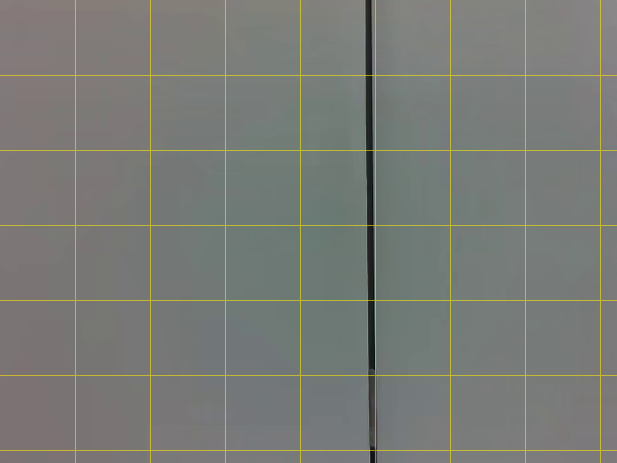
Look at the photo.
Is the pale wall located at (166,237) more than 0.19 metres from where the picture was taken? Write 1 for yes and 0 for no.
1

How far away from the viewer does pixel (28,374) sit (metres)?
0.346

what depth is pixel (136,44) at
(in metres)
0.361

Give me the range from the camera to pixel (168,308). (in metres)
0.353

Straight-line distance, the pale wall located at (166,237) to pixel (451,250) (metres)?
0.164

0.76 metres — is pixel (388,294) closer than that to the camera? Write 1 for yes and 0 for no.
1

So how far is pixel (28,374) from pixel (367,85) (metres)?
0.252

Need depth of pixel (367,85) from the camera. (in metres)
0.363

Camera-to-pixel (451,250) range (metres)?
0.357

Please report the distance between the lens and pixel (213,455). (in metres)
0.341

